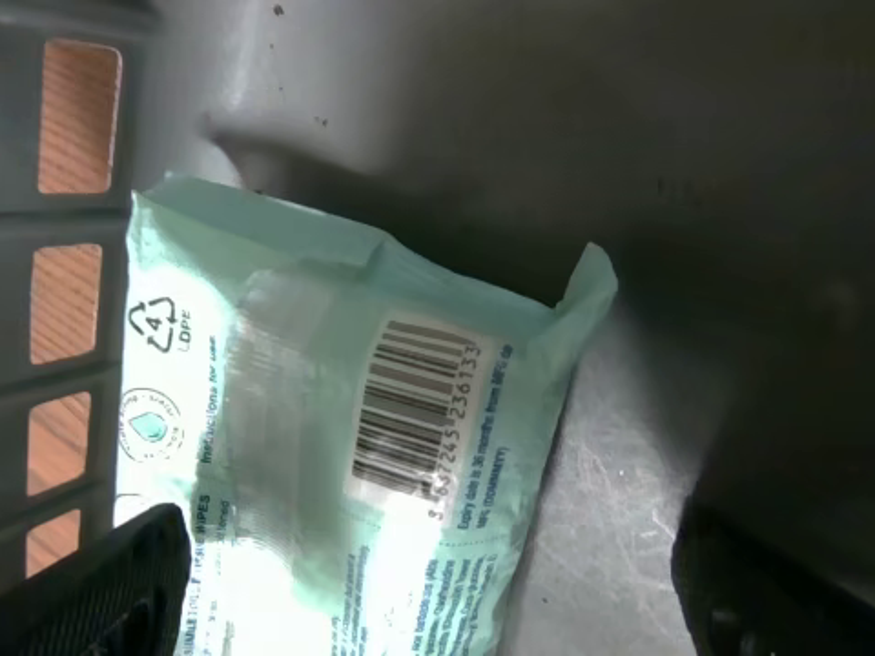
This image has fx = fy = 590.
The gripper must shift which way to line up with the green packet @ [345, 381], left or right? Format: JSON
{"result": "left"}
